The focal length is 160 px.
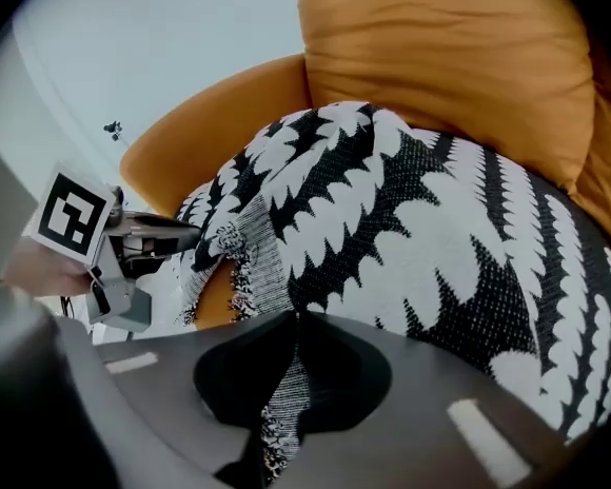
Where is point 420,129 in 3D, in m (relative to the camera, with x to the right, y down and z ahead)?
(0.190, -0.186, 0.190)

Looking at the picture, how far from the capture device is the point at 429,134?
17.3 centimetres

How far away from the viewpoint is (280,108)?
28.8 cm

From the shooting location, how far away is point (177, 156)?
229 millimetres

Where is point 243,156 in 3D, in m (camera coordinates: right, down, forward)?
(-0.092, -0.131, 0.208)

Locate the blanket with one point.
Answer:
[417,235]

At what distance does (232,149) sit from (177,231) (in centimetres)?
22.3

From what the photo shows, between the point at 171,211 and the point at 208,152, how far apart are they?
5.78 inches

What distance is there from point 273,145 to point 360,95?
213 mm

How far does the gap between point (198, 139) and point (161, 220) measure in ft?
0.62

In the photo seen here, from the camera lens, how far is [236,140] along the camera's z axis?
28.0cm

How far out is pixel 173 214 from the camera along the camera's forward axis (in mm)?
277

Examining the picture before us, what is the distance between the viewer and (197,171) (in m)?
0.27

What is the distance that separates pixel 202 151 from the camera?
253mm

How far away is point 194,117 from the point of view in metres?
0.21
